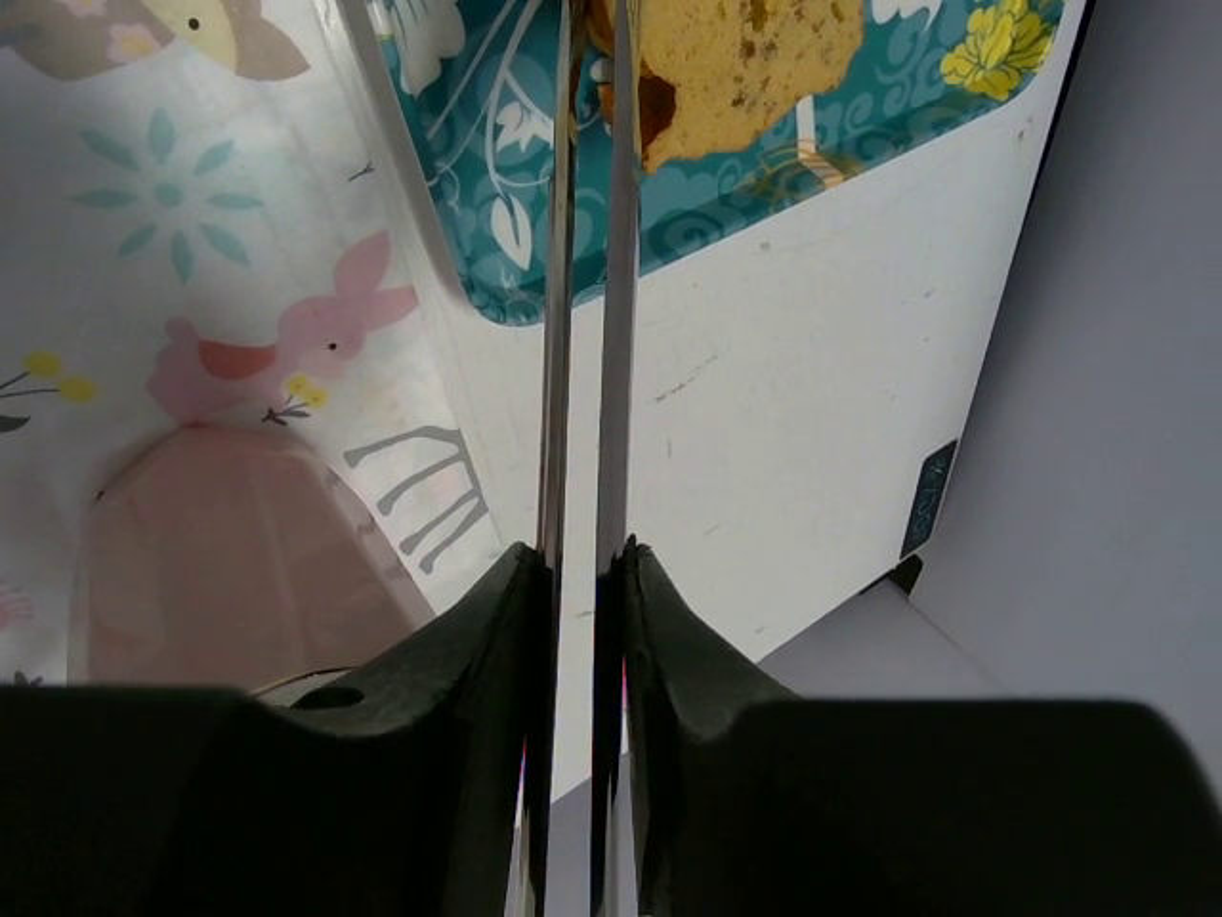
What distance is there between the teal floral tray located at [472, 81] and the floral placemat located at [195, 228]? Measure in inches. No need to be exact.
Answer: 3 inches
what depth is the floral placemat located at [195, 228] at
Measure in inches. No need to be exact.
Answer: 7 inches
